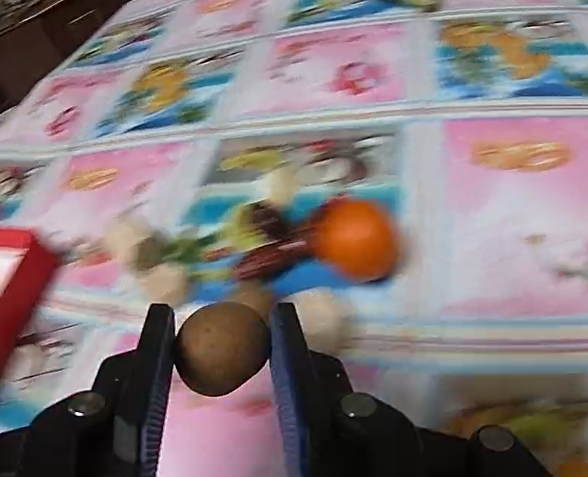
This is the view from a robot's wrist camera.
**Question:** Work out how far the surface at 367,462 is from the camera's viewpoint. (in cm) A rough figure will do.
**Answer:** 7

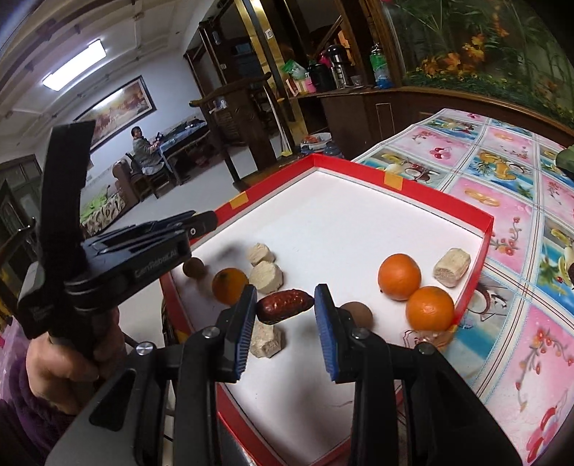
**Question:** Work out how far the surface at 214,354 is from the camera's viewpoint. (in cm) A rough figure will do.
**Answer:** 6

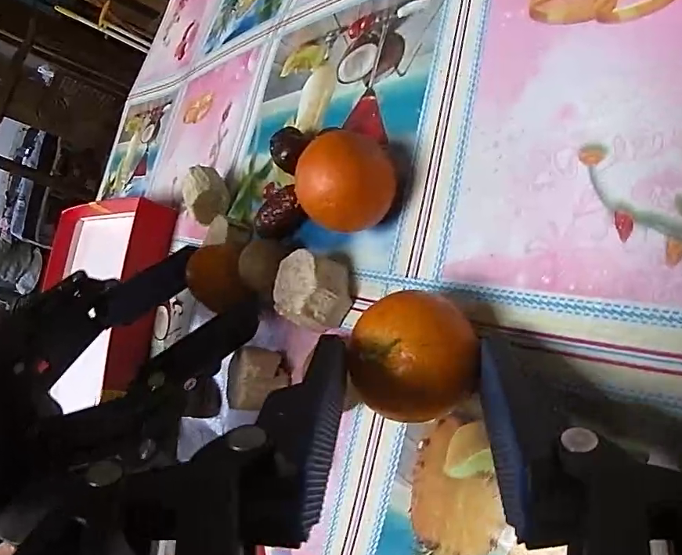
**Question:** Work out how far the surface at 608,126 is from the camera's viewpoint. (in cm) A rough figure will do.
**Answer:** 11

